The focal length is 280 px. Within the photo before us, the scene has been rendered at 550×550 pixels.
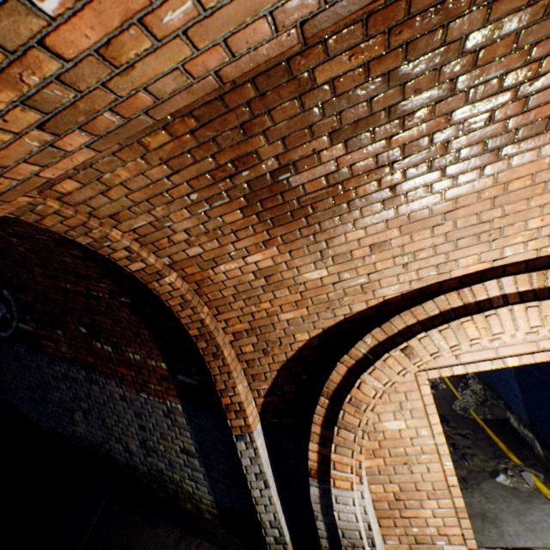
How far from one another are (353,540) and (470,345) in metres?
2.16

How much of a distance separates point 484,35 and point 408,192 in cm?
85

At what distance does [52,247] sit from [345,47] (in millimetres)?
3239

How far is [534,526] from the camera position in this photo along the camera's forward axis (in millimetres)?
3104

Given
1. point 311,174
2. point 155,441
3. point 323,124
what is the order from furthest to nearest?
point 155,441 → point 311,174 → point 323,124

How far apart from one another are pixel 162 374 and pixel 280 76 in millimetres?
3439

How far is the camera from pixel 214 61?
90cm

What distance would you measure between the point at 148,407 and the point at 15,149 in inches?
137

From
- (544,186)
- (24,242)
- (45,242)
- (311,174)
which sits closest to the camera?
(311,174)

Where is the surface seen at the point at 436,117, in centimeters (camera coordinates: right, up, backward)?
(87, 85, -148)

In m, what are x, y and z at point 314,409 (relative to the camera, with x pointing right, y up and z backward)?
(0.39, -1.35, -2.77)

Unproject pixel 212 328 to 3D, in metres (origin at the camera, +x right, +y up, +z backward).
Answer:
(-0.63, -0.54, -2.78)

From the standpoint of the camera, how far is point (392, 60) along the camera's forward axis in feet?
3.91

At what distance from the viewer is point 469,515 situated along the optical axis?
3422mm

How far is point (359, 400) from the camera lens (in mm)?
2502

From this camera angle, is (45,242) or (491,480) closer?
(45,242)

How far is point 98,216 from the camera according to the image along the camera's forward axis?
1828mm

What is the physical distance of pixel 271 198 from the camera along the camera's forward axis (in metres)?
1.88

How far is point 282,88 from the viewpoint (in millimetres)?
1221

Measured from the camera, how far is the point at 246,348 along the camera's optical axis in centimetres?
300

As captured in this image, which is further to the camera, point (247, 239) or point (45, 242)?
point (45, 242)

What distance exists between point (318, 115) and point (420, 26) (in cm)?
50

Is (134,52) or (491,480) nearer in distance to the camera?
(134,52)
